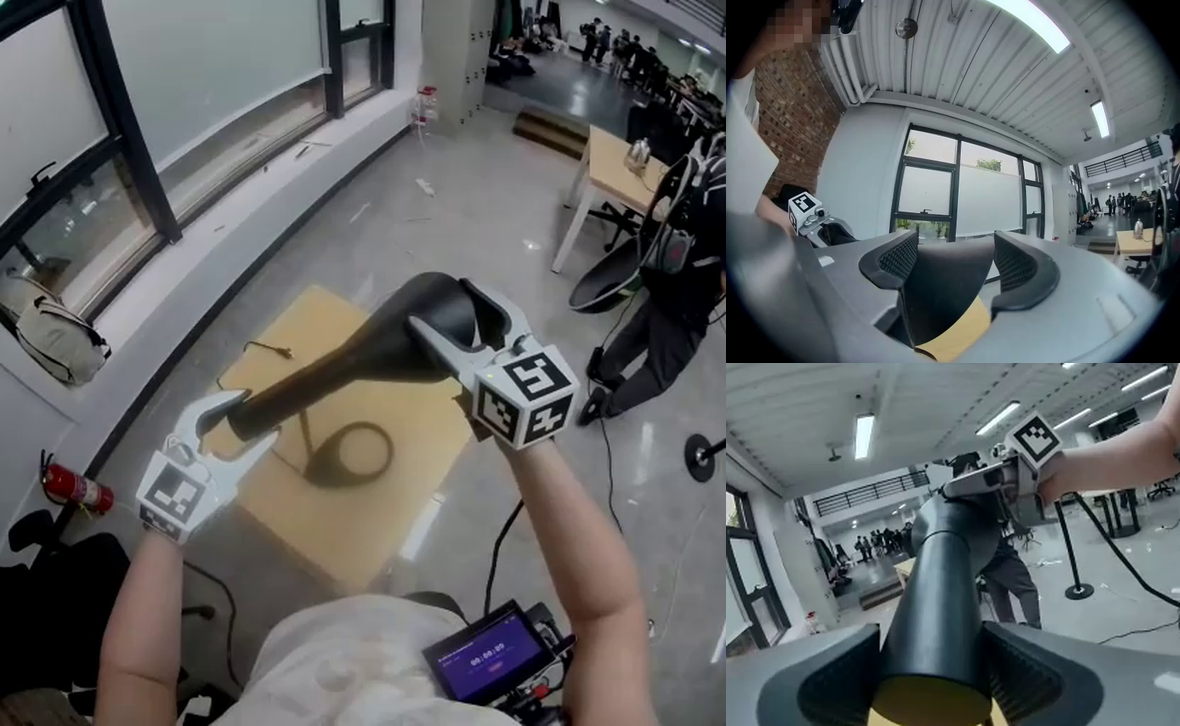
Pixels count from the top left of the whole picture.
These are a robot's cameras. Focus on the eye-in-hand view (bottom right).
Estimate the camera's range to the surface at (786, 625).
That's 2.509 metres.

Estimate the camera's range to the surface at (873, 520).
That's 4.267 metres.

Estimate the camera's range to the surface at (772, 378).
That's 1.101 metres.

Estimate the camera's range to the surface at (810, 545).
That's 3.045 metres.

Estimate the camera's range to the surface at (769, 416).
That's 1.509 metres.

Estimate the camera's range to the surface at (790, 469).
That's 2.845 metres.

